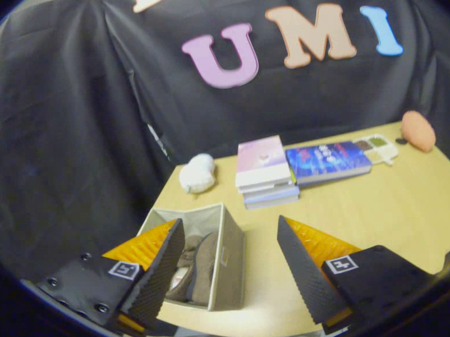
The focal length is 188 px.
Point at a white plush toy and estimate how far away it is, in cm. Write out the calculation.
Pixel: (197, 174)
Endpoints: (179, 173), (214, 173)
Apparent size = 214 - 179 = 35 px
Actual size ≈ 13.4 cm
Depth = focal length * actual size / apparent size = 188 * 13.4 / 35 = 72.0 cm
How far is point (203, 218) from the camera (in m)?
0.397
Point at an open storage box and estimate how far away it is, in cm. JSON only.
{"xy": [227, 258], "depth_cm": 29.6}
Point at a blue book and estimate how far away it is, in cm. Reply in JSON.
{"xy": [328, 162], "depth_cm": 54.8}
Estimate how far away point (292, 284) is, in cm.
28.8
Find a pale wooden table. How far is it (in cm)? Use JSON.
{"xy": [377, 207], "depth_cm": 38.5}
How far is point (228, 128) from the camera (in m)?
0.940
